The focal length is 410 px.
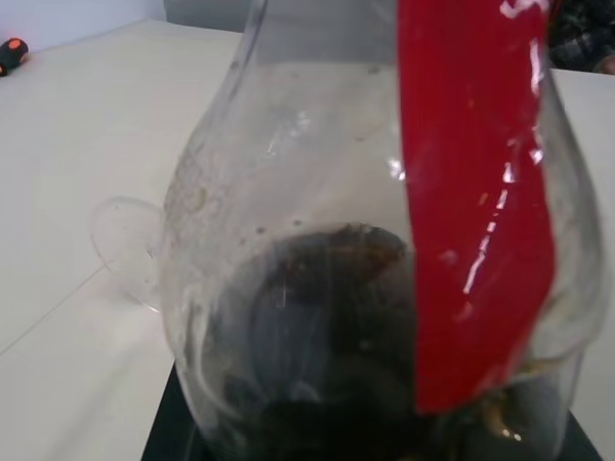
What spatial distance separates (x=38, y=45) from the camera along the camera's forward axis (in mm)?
553

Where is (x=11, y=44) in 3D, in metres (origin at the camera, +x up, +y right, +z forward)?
(0.236, -0.373, 0.500)

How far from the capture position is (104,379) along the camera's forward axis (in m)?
0.168

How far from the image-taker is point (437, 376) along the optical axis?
73 mm

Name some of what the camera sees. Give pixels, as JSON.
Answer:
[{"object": "dark drink", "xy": [323, 380]}, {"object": "red label strip", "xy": [477, 195]}]

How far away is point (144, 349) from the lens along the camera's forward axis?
18.0 cm

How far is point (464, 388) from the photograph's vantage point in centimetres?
7.1

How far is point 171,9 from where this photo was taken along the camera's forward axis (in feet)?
2.412

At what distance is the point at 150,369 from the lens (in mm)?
172

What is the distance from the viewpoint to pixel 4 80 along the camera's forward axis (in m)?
0.465

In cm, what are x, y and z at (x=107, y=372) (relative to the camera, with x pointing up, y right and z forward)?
(-6.1, -8.6, 17.1)
